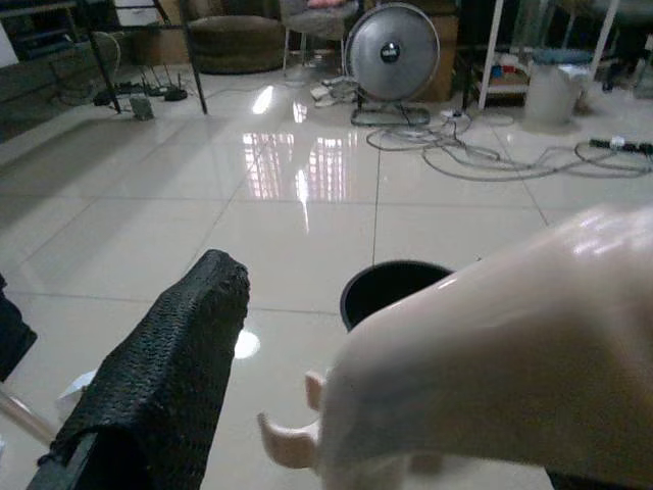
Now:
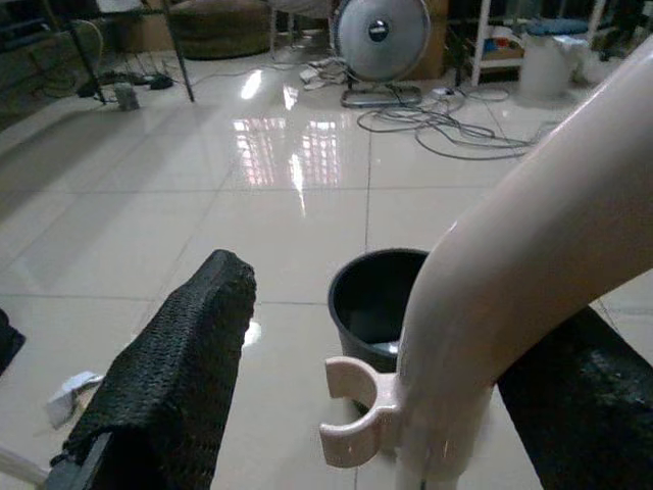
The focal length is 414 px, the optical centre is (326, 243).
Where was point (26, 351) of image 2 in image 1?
[37, 348]
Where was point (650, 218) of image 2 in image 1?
moved
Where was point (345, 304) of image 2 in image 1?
[352, 313]
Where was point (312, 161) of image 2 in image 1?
[318, 177]
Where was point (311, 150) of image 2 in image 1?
[317, 166]
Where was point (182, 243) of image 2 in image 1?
[191, 250]
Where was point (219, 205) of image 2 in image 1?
[229, 215]
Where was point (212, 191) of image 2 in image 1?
[222, 201]
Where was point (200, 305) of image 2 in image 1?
on the gripper
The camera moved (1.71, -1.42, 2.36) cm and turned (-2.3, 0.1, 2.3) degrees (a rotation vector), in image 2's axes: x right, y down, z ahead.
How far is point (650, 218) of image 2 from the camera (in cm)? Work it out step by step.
Same point in image 1: it moved, so can't triangulate
Depth ≈ 7.3 cm
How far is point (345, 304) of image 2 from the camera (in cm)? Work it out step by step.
Same point in image 1: (352, 313)
Lens distortion: small
With the camera's turn undone = (352, 313) rotated by (2.3, -0.1, -2.3) degrees = (354, 295)
Shift in x = 354 − 345 = 9 px, too small to triangulate
Depth ≈ 71.6 cm
